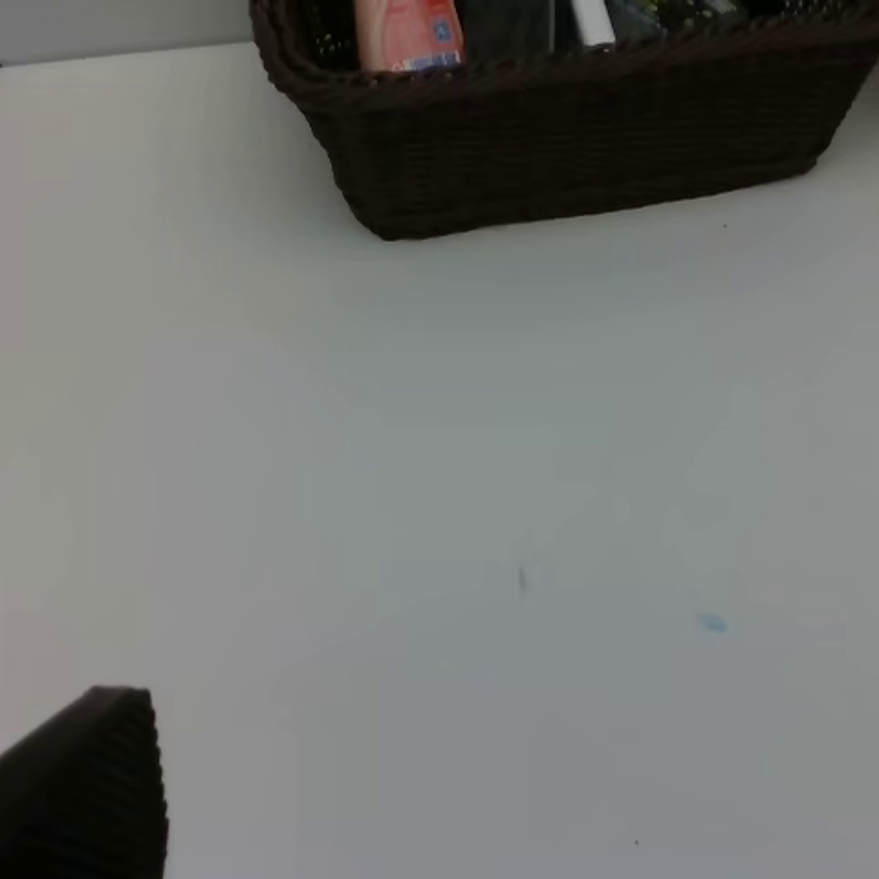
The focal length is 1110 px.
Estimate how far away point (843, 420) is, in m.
0.439
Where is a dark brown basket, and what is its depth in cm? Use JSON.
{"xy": [709, 110], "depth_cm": 46.7}
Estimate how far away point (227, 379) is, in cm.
45.3
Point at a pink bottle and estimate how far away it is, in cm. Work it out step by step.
Position in the image: (405, 35)
Edges: (358, 35), (460, 35)
Apparent size = 460 - 358 = 102 px
Real size ≈ 4.5 cm
Depth = focal length × real size / apparent size = 1110 × 4.5 / 102 = 49.0 cm
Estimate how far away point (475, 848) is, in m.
0.340
